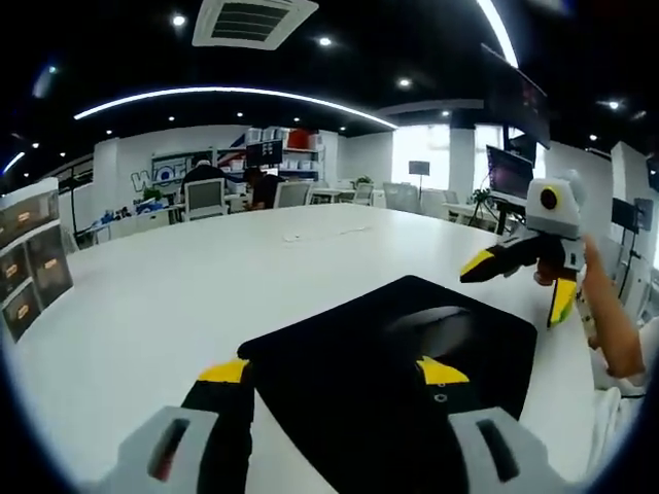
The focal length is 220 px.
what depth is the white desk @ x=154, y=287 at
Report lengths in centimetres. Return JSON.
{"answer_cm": 24.4}
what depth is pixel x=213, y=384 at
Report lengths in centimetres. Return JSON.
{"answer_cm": 7.0}
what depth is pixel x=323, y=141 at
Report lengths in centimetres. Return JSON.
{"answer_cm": 551.2}
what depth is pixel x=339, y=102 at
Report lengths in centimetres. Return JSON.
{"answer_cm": 396.4}
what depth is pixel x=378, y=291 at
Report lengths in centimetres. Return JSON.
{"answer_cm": 26.4}
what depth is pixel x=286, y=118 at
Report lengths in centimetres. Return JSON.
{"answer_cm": 463.2}
